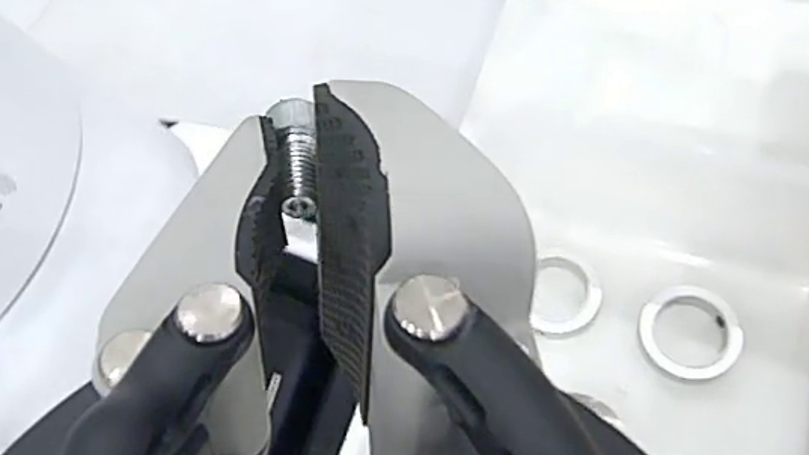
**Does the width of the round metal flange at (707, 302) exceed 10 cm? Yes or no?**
No

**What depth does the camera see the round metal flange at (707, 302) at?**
37.2 cm

